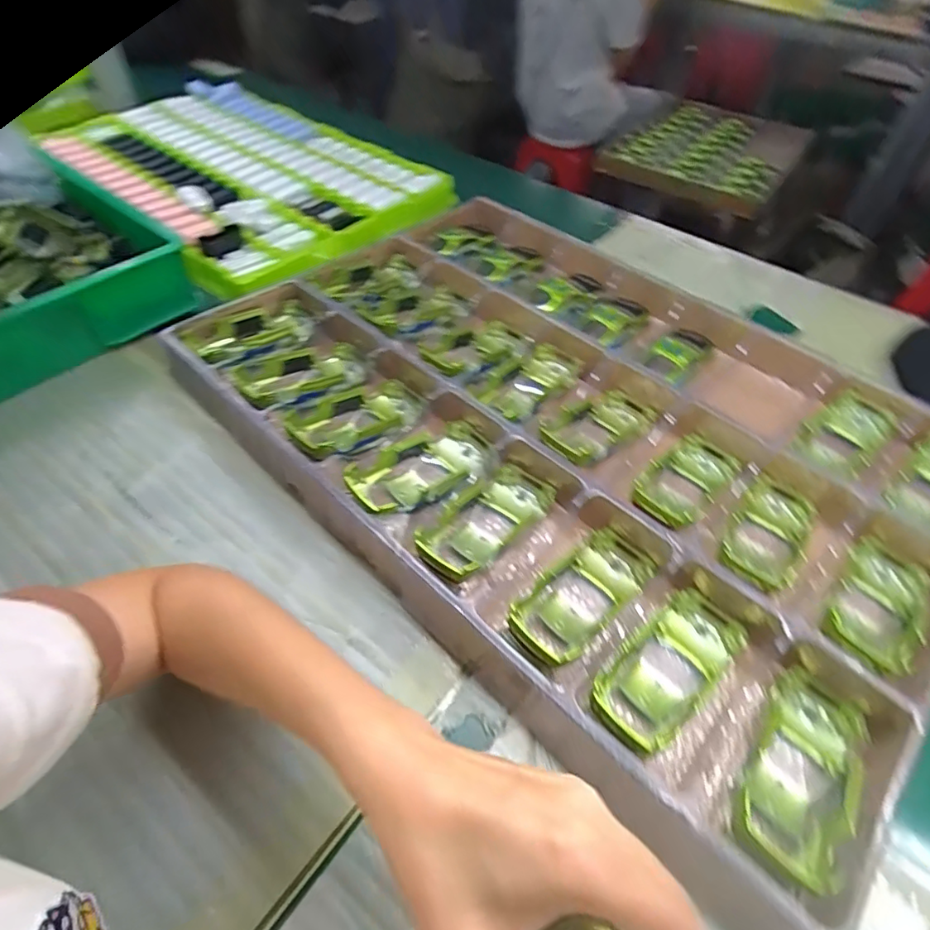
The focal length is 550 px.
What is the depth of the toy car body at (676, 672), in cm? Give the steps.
Endpoints: (717, 608), (612, 733)
Physical size ≈ 10.9 cm
Size in the image = sqrt((717 - 612)^2 + (733 - 608)^2) = 163 px
Depth = focal length * physical size / size in the image = 550 * 10.9 / 163 = 36.8 cm
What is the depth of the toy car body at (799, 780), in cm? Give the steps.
Endpoints: (823, 692), (781, 877)
Physical size ≈ 11.3 cm
Size in the image = sqrt((823 - 781)^2 + (877 - 692)^2) = 190 px
Depth = focal length * physical size / size in the image = 550 * 11.3 / 190 = 32.7 cm
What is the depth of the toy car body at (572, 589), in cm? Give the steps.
Endpoints: (631, 545), (525, 650)
Physical size ≈ 10.8 cm
Size in the image = sqrt((631 - 525)^2 + (650 - 545)^2) = 149 px
Depth = focal length * physical size / size in the image = 550 * 10.8 / 149 = 39.9 cm
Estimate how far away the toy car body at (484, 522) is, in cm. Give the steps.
Endpoints: (430, 566), (534, 476)
Physical size ≈ 10.8 cm
Size in the image = sqrt((534 - 430)^2 + (566 - 476)^2) = 138 px
Depth = focal length * physical size / size in the image = 550 * 10.8 / 138 = 43.0 cm
